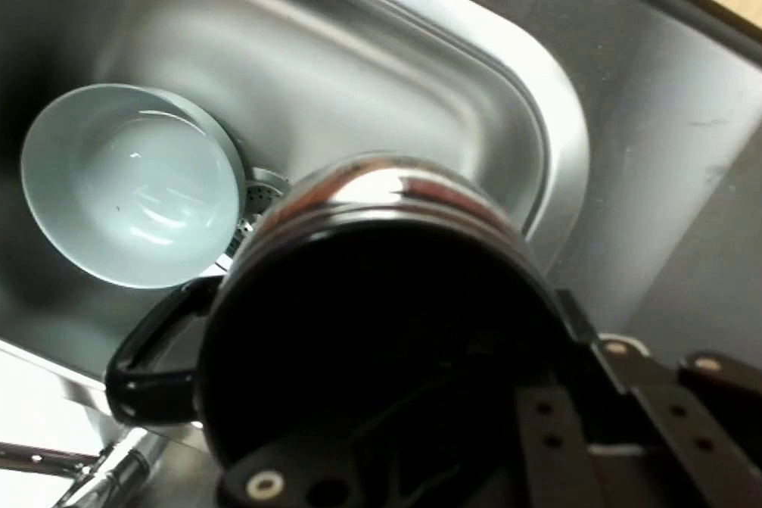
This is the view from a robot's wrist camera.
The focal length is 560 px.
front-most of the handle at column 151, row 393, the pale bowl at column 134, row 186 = the handle
